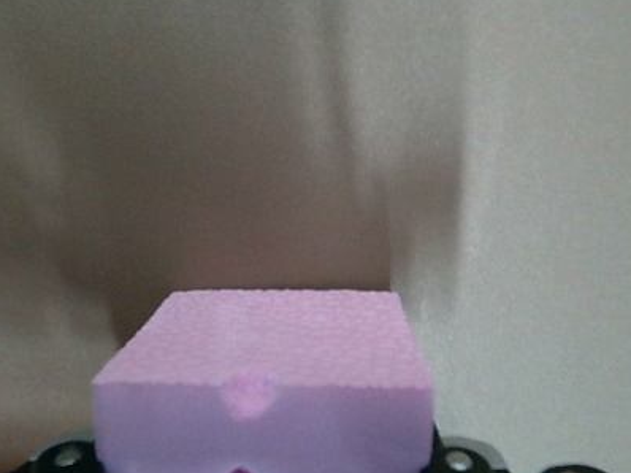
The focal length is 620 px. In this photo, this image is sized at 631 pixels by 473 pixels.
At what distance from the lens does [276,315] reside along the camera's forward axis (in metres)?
0.141

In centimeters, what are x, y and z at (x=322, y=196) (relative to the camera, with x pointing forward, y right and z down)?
(15.6, 0.2, -1.0)

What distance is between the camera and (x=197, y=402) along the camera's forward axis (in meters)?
0.106

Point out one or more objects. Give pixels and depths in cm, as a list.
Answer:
- pink block (263, 405): 10.6 cm

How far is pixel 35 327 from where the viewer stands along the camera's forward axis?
166 mm

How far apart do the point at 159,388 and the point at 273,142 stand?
0.068 meters

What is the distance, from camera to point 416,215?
15.9cm

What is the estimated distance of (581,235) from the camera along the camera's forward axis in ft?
0.534

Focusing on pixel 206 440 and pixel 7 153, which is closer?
pixel 206 440

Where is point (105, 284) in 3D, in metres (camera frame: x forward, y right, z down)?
(0.162, -0.055, 0.012)

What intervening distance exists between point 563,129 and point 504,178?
1.9 cm

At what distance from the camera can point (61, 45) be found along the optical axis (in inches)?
5.54

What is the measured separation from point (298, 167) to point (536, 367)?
0.292 feet

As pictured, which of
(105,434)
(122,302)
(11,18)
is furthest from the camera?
(122,302)

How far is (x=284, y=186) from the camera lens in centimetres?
15.5

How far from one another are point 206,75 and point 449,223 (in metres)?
0.072

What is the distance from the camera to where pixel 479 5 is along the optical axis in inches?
5.57

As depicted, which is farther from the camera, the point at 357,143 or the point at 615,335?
the point at 615,335
